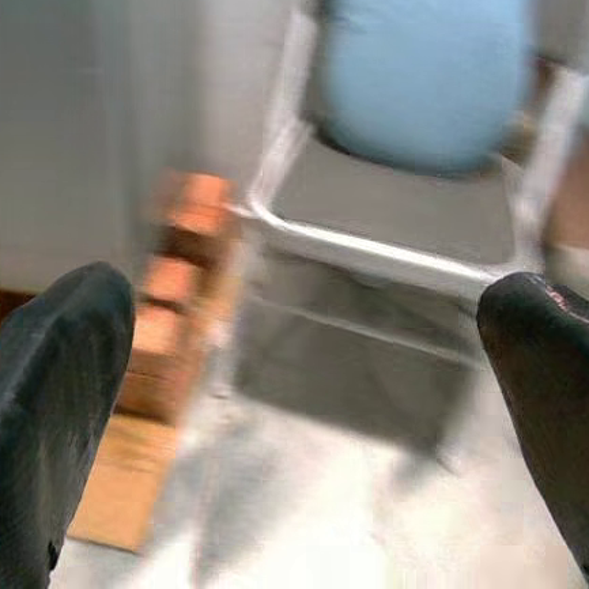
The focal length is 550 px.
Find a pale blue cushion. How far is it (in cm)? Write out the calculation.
Position in the image: (421, 14)
Edges: (324, 44), (530, 57)
Apparent size = √((530 − 324)² + (57 − 44)²) = 206 px
Actual size ≈ 29.4 cm
Distance from the camera = focal length × actual size / apparent size = 550 × 29.4 / 206 = 78.5 cm
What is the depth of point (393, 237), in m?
0.737
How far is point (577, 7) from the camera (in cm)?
80.8
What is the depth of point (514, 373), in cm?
9.1
